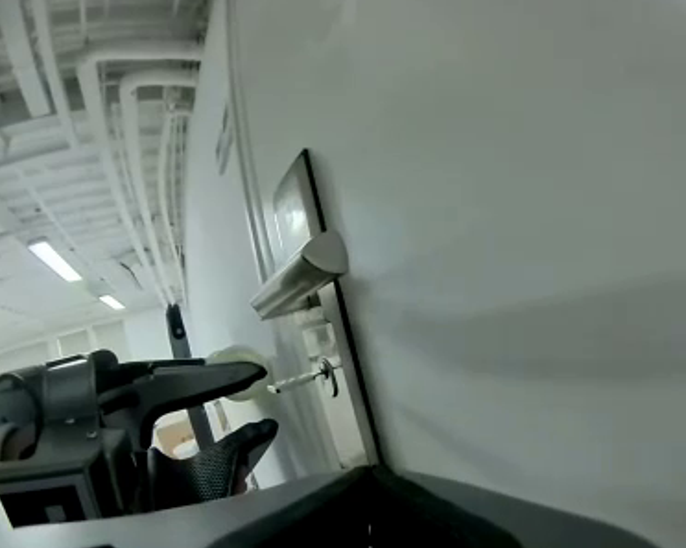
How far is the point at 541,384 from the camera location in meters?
0.099

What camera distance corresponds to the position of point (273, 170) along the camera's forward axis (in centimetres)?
32.0

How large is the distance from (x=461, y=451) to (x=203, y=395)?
16.9 centimetres

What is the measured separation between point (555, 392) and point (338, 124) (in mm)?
223

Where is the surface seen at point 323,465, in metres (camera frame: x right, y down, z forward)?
(-0.036, 0.285, 0.357)

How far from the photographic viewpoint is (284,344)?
1.300ft

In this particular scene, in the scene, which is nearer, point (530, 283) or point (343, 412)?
point (530, 283)

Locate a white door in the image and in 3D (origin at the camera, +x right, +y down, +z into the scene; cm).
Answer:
(616, 224), at (9.5, -2.3, 7.4)

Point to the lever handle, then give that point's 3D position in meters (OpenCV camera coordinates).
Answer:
(329,377), at (-0.014, 0.095, 0.245)

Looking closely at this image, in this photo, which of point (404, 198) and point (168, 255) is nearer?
point (404, 198)

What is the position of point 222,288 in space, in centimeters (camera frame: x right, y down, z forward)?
(-42.1, 4.2, 95.1)

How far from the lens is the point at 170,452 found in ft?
7.767

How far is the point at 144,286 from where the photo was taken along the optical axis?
12.650 feet

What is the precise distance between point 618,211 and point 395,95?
135 mm

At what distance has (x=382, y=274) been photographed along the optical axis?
186 mm

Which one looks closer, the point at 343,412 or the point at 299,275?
the point at 299,275

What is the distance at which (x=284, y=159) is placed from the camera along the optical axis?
0.964 ft

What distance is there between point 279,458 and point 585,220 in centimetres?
91.3

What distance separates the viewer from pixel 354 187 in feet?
0.660
